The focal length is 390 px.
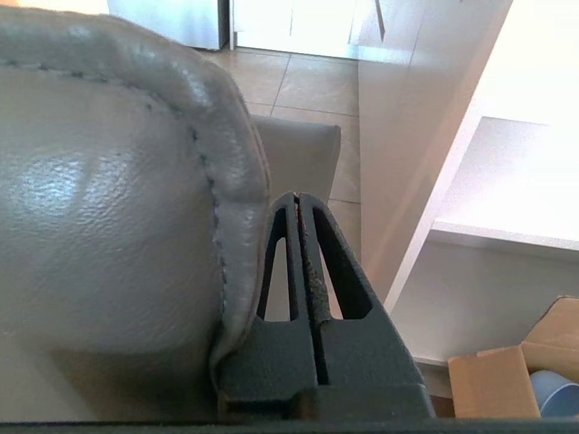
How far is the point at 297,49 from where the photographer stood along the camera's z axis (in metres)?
2.086

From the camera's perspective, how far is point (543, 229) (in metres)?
0.507

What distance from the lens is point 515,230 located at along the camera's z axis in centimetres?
50.3

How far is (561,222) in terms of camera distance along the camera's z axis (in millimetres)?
520

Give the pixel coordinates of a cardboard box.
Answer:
(541, 362)

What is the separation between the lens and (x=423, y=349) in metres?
0.757
